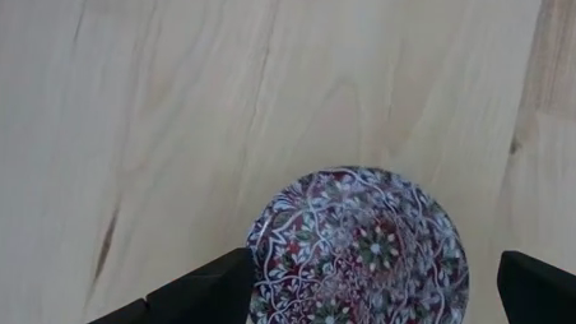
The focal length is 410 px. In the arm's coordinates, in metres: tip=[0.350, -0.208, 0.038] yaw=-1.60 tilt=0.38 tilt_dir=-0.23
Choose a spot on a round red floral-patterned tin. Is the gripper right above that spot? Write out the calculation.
Round red floral-patterned tin: at (360, 300)
Spot straight below the gripper: (374, 267)
Offset right in the picture ≈ -0.006 m
Offset up in the picture ≈ -0.007 m
Picture right, in the arm's axes = (cos(yaw), sin(yaw)) = (cos(-1.60), sin(-1.60)) = (-0.029, -1.000)
Picture up, in the arm's axes = (-sin(yaw), cos(yaw)) = (1.000, -0.029)
Move = offset right × picture right + offset up × picture up = -0.006 × (-0.029, -1.000) + (-0.007) × (1.000, -0.029) = (-0.007, 0.006) m
New position = tip + move = (0.350, -0.208) + (-0.007, 0.006) = (0.343, -0.202) m
Distance to move = √((-0.007)² + 0.006²) = 0.009 m
Lined up (within 0.02 m)? 0.009 < 0.02, so yes
